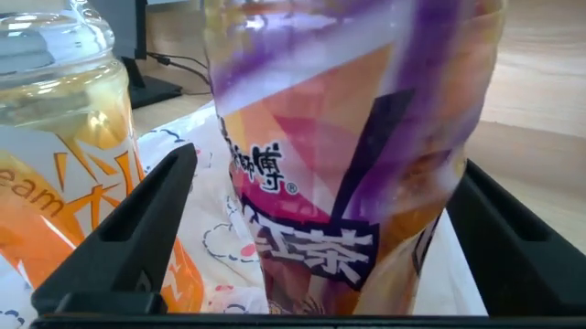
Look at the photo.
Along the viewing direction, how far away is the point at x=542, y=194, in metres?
I'd say 0.252 m.
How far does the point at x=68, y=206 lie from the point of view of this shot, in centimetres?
Estimated at 9.7 cm.
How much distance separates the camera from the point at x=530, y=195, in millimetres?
252 mm or so.
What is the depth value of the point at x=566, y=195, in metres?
Close to 0.249 m.
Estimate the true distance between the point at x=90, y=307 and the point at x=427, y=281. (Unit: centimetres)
It's about 15.3 cm.
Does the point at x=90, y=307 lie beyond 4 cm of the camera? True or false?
true
